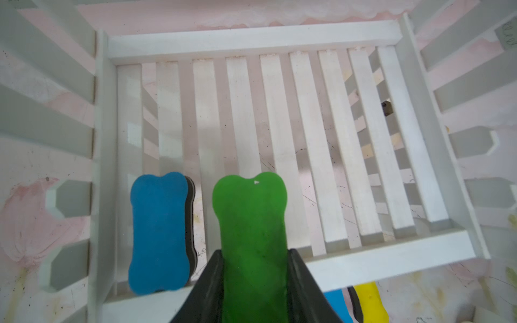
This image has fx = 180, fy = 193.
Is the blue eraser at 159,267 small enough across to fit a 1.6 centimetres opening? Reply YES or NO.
NO.

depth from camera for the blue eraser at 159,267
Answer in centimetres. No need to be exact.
I'd say 12 centimetres.

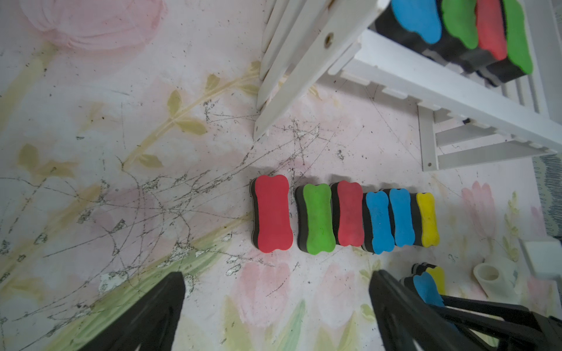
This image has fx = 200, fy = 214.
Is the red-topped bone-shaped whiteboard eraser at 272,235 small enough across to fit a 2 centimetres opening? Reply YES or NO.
NO.

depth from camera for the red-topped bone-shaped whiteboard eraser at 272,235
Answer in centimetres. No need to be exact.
I'd say 19 centimetres.

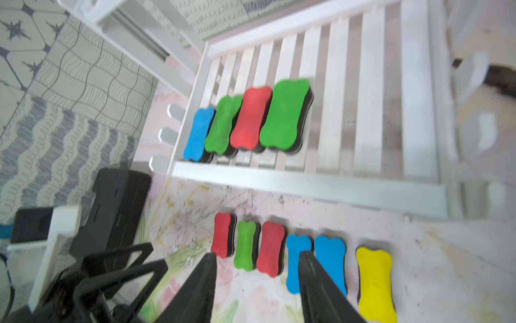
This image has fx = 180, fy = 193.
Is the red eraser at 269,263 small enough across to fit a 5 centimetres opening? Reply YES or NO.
YES.

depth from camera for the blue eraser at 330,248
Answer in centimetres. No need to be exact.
I'd say 24 centimetres.

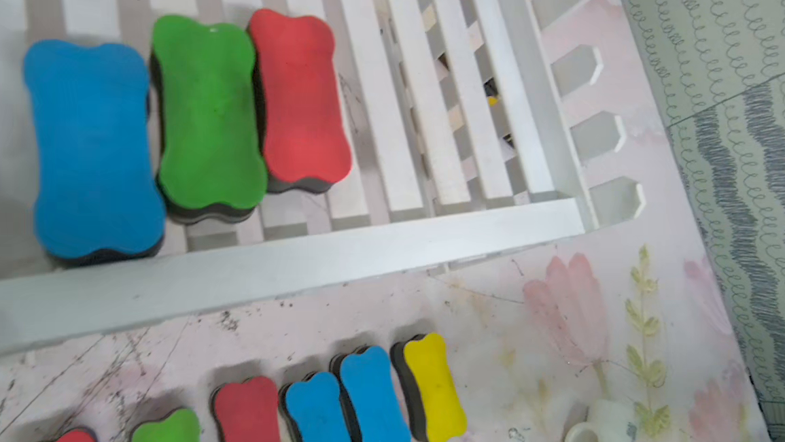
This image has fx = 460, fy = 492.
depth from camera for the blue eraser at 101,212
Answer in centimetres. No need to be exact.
I'd say 15 centimetres.

